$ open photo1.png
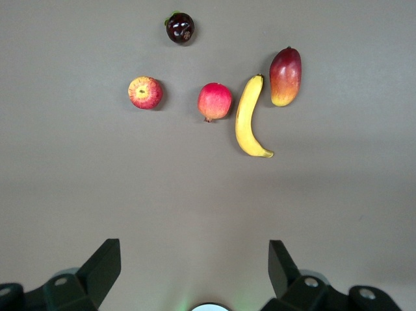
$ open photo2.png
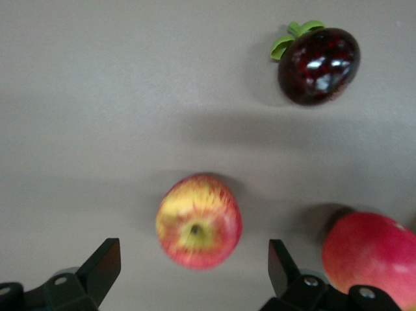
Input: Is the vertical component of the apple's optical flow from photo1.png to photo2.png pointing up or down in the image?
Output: down
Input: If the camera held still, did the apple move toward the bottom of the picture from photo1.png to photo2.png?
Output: yes
